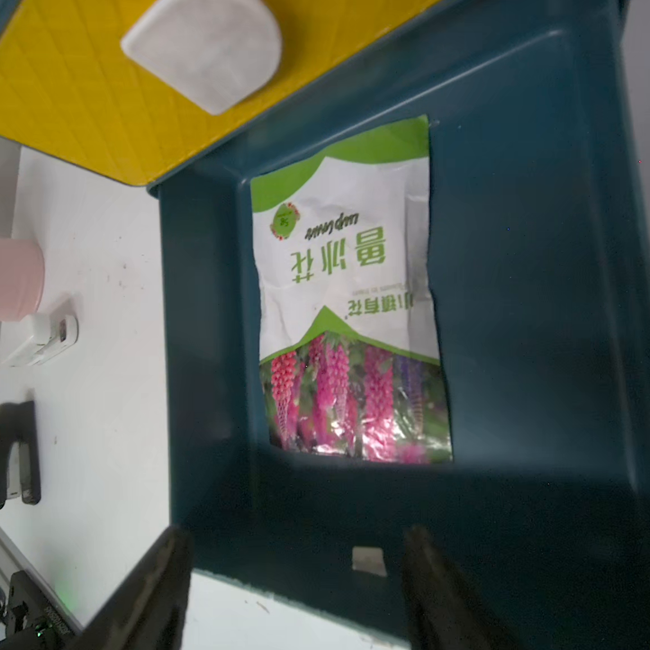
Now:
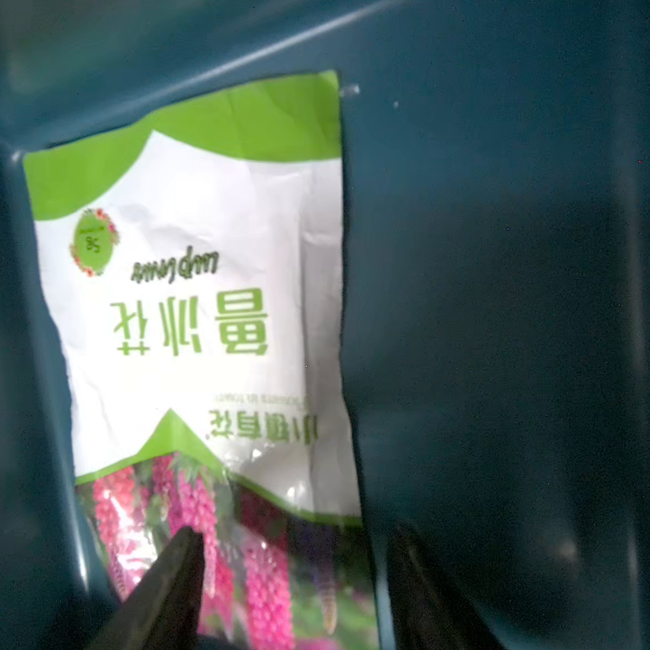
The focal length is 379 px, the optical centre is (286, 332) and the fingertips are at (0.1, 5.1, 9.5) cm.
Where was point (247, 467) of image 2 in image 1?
[369, 331]
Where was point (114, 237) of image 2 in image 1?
[297, 216]
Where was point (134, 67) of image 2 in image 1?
[315, 127]
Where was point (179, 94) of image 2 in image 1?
[340, 137]
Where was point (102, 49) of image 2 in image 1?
[305, 118]
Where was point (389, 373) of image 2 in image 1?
[455, 273]
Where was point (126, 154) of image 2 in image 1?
[308, 171]
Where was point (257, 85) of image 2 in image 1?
[383, 126]
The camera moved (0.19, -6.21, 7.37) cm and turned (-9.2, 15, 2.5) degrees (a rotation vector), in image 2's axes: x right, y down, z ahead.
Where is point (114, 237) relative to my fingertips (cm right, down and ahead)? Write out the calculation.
Same point in image 1: (297, 216)
Lens distortion: small, but non-square pixels can throw off triangulation
Depth by eye ≈ 11.7 cm
Right of the camera ≈ -5.3 cm
Down from the camera ≈ -2.7 cm
Offset = (right, down, depth) - fingertips = (-5.3, -2.7, 11.7) - (0.1, 5.1, 9.5) = (-5.4, -7.8, 2.2) cm
Between the fingers? no
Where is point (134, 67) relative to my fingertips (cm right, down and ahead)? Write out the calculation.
Same point in image 1: (315, 127)
Lens distortion: small
Without the rotation = (315, 127) rotated by (9.2, -15, -2.5) degrees = (201, 36)
Disparity in x = 201 - 134 = 67 px
Pixels from centre = 201 - 286 = -85 px
Depth = (focal length × move right - pixels from centre × move ahead) / disparity = (379 × 0.19 - (-85) × 7.37) / 67 = (72.01 - (-626.45)) / 67 = 698.46 / 67 = 10.4 cm
Right of the camera ≈ -4.2 cm
Down from the camera ≈ -6.8 cm
Offset = (right, down, depth) - fingertips = (-4.2, -6.8, 10.4) - (0.1, 5.1, 9.5) = (-4.3, -11.9, 0.9) cm
Between the fingers? no
